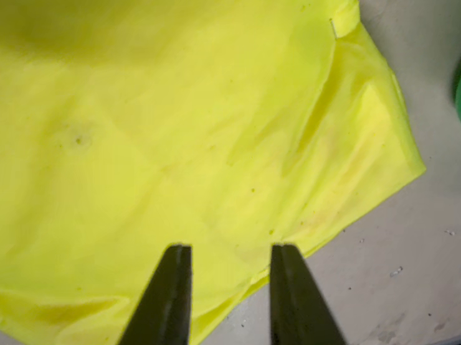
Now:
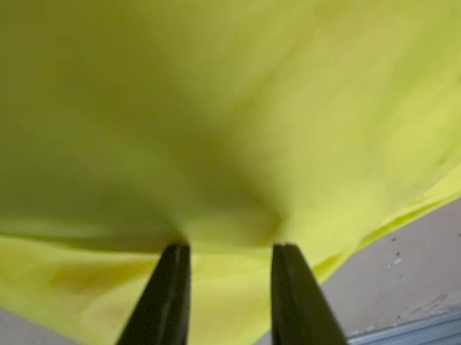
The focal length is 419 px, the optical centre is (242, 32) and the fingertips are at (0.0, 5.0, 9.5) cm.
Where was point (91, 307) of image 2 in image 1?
[61, 333]
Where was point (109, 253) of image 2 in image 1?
[74, 298]
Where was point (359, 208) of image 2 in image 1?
[224, 263]
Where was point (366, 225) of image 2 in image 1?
[238, 275]
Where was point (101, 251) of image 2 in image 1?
[69, 297]
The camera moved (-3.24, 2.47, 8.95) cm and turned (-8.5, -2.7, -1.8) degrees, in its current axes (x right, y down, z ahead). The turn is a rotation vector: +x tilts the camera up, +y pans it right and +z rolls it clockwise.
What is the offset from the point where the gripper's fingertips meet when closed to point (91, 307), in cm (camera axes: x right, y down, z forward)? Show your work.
Match in image 1: (61, 333)
Lens distortion: small, but non-square pixels can throw off triangulation
Depth ≈ 11.3 cm
Right of the camera ≈ -4.1 cm
Down from the camera ≈ 7.0 cm
From the fingertips = (right, down, depth) - fingertips = (-4.1, 7.0, 11.3) - (0.0, 5.0, 9.5) = (-4.1, 2.0, 1.8) cm
Would closing now pinch that exact spot? no
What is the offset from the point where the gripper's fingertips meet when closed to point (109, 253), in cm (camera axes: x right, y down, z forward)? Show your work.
Match in image 1: (74, 298)
Lens distortion: small, but non-square pixels can throw off triangulation
Depth ≈ 10.7 cm
Right of the camera ≈ -3.4 cm
Down from the camera ≈ 5.3 cm
From the fingertips = (right, down, depth) - fingertips = (-3.4, 5.3, 10.7) - (0.0, 5.0, 9.5) = (-3.4, 0.3, 1.2) cm
Would closing now pinch that exact spot? maybe
